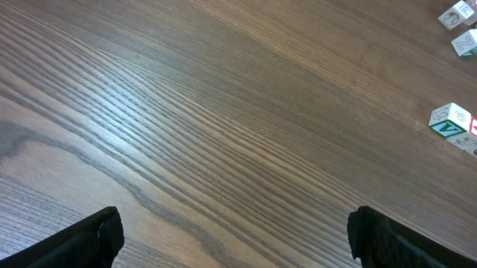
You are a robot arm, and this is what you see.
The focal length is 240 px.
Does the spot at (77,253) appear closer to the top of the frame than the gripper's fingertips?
no

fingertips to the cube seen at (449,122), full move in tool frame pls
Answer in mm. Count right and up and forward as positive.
(275, -51, 218)

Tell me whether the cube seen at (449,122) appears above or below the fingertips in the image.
above

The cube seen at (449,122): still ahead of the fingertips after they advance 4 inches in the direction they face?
yes

